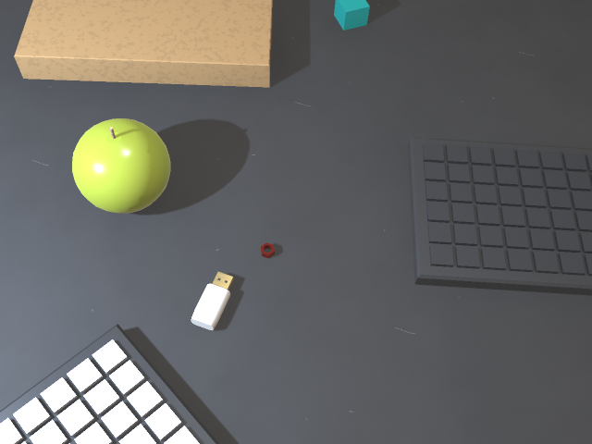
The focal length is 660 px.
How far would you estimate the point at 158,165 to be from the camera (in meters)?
0.474

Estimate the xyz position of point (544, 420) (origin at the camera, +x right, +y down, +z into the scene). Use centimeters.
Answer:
(16.3, 13.0, 43.4)

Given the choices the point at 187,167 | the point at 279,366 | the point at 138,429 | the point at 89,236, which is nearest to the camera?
the point at 138,429

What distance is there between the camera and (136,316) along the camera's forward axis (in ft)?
1.515

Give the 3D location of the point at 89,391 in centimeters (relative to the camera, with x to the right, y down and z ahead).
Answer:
(-13.0, 10.6, 41.5)

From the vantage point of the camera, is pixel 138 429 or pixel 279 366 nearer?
pixel 138 429

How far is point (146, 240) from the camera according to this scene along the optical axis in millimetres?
496

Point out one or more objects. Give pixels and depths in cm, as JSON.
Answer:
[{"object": "USB stick", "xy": [213, 302], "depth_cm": 45.9}, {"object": "block", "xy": [351, 13], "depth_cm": 61.4}, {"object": "box", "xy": [148, 42], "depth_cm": 57.0}]

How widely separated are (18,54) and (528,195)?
0.432 m

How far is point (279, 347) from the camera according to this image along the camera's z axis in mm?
454

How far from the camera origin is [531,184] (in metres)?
0.517

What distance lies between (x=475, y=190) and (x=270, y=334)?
0.195 meters

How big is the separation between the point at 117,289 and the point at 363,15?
0.343 meters

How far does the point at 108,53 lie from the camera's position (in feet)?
1.841

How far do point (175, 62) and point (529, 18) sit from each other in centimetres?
34.8

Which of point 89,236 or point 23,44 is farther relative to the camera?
point 23,44

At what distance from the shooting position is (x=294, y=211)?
1.689ft

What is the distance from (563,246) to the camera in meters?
0.487
